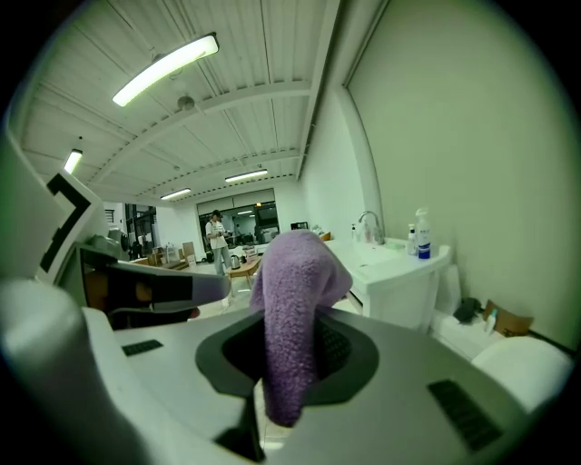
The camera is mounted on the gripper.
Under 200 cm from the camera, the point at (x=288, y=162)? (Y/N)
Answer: N.
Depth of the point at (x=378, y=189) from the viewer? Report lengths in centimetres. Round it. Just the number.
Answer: 114
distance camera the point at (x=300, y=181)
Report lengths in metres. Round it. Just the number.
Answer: 4.54
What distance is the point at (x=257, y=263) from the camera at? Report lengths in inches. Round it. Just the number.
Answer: 91
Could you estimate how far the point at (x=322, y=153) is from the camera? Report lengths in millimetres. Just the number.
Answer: 1999
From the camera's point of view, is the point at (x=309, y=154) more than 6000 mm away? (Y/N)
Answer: N.
